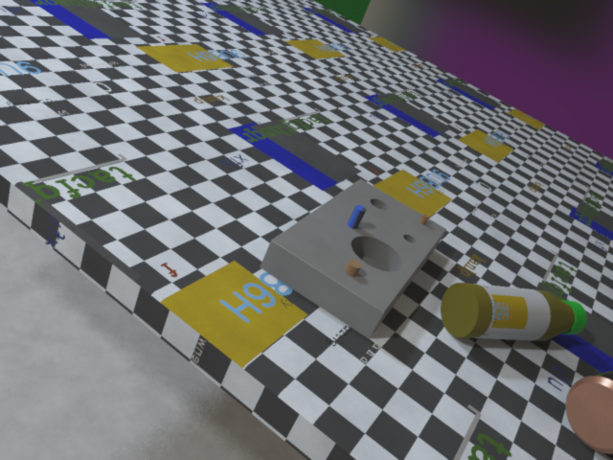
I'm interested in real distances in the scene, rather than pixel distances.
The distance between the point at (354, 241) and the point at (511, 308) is 13.6 centimeters.
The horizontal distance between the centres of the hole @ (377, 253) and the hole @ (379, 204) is 9.1 centimeters.
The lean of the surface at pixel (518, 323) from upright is 20 deg.
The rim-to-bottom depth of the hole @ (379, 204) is 0.7 centimeters.
